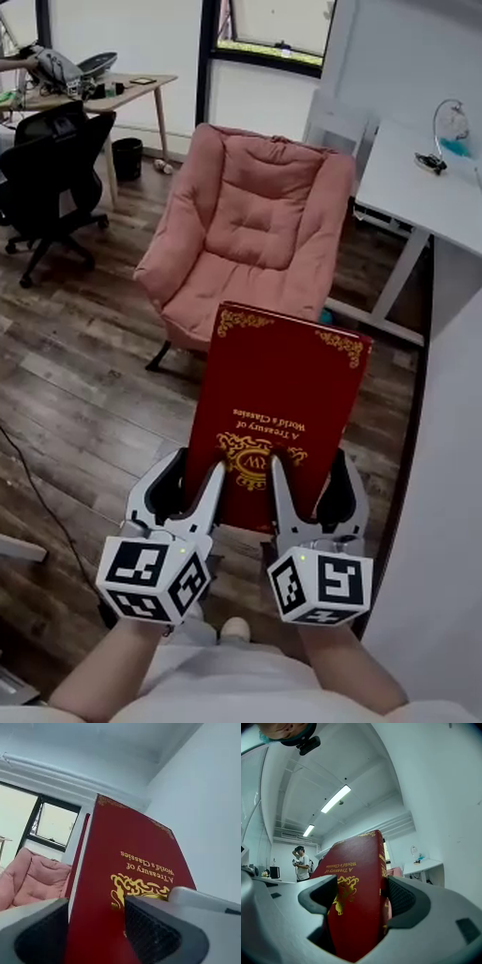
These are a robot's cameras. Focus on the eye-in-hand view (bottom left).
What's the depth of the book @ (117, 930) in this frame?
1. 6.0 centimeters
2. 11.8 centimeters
2
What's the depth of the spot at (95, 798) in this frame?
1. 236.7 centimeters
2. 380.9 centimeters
1
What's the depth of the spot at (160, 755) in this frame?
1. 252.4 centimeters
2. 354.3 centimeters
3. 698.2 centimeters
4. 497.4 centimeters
1
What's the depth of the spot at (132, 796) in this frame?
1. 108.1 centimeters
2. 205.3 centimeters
2
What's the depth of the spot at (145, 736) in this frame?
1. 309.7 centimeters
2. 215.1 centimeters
2
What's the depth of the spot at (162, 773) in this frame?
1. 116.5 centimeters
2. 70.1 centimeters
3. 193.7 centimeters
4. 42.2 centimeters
3
